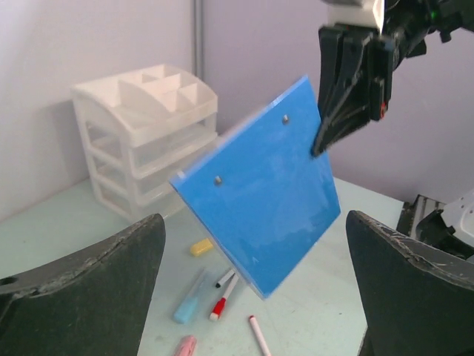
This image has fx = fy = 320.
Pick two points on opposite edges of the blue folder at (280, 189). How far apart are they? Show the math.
True size ≈ 15.6 cm
Edges: (214, 242), (326, 154)
Size in the image = sqrt((326 - 214)^2 + (242 - 154)^2) = 142 px
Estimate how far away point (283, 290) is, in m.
0.569
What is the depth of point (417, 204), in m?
0.826
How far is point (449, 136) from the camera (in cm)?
75.6
